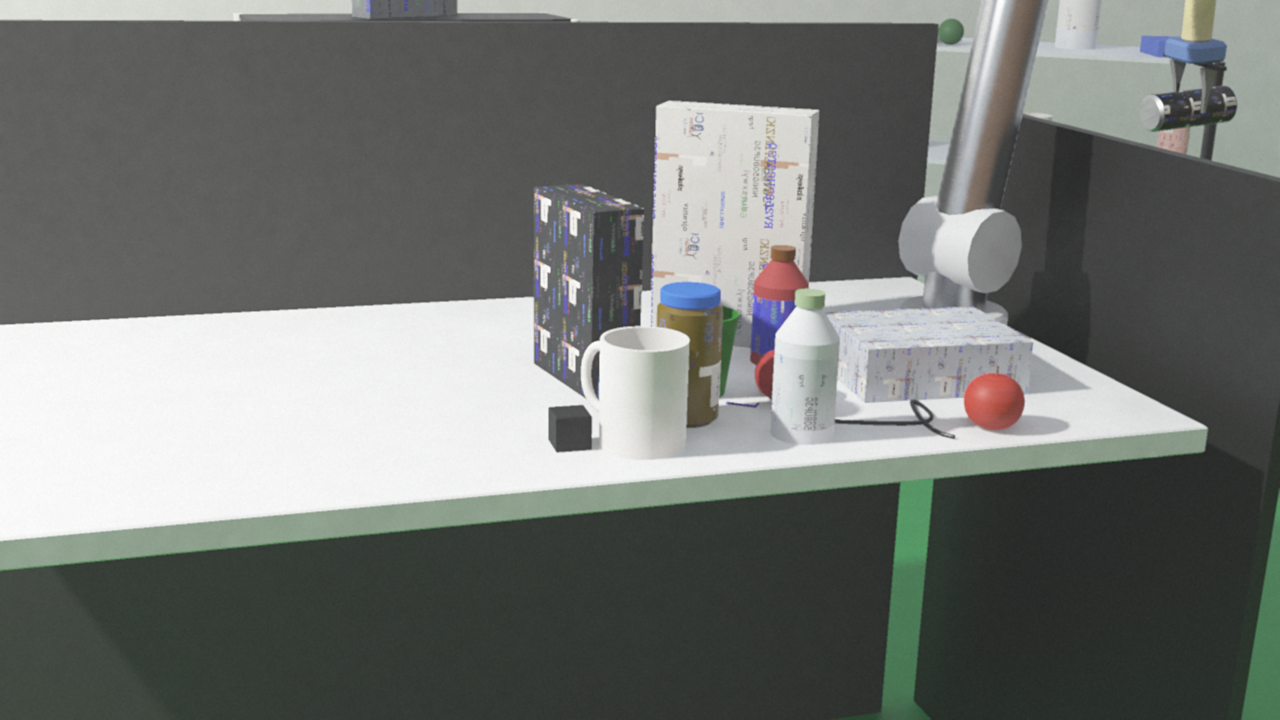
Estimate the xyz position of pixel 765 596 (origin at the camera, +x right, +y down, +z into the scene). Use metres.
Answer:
(0.196, 0.369, 2.270)

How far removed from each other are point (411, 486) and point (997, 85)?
0.908 m

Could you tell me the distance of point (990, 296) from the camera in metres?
2.122

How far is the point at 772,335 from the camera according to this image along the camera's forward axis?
1711 millimetres

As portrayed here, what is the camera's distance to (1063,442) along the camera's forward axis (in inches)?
59.49

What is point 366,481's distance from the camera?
4.441 feet

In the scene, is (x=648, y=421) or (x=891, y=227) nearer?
(x=648, y=421)

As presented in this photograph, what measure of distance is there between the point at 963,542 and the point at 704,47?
86.0 centimetres

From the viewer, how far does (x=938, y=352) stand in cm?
161.1

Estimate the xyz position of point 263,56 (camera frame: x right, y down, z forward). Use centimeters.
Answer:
(-47.1, -37.9, 181.6)

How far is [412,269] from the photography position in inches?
76.83

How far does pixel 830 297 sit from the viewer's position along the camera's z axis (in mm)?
2054

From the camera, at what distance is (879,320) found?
1.704 metres

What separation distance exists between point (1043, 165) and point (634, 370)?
84.0 cm

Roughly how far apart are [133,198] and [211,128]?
13.1 cm

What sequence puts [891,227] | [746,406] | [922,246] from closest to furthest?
[746,406]
[922,246]
[891,227]
